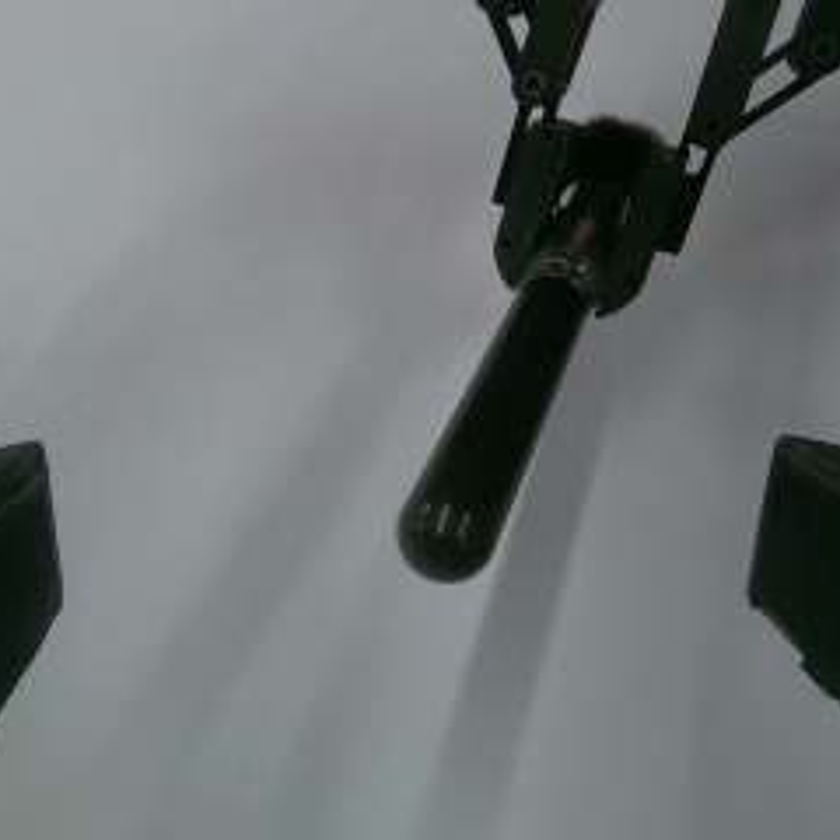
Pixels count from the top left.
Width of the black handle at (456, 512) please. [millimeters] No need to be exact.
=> Approximately 14 millimeters.
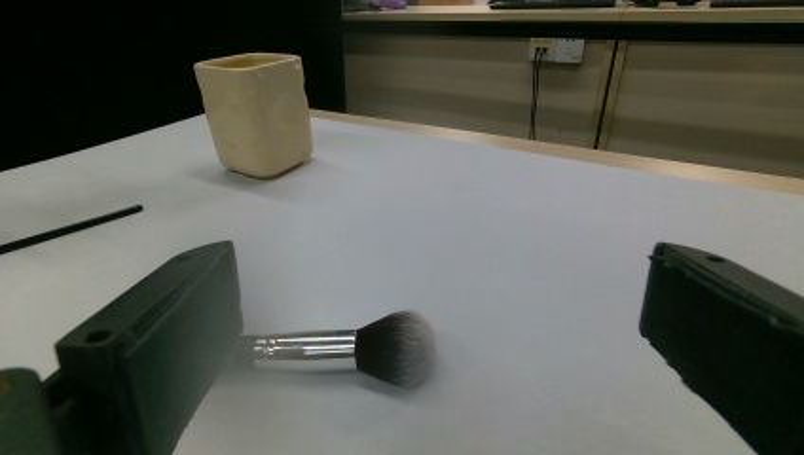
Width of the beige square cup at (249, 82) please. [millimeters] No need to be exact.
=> Approximately 99 millimeters.
